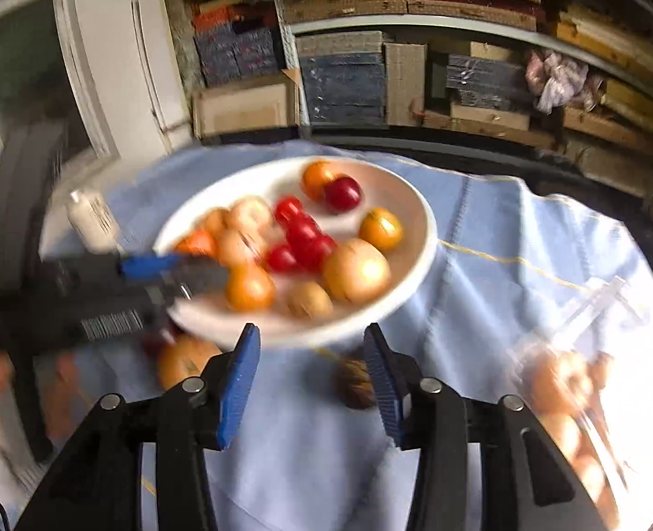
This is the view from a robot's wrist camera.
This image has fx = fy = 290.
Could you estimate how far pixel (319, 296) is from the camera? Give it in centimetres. 19.0 cm.
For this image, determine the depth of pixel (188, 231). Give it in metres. 0.282 m.
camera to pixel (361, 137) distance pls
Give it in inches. 49.3 in.
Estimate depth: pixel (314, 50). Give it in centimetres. 102.2 cm.
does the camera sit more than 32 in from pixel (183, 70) Yes.
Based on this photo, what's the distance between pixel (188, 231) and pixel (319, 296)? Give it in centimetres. 18.1 cm.
